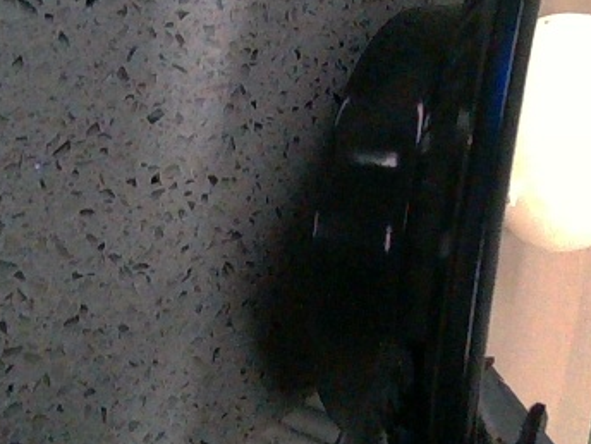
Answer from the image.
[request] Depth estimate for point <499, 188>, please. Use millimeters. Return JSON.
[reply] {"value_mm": 70}
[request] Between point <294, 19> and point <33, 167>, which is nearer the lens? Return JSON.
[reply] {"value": "point <33, 167>"}
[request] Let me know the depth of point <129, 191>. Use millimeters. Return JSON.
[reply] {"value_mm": 117}
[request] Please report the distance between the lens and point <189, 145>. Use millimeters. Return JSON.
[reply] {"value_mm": 125}
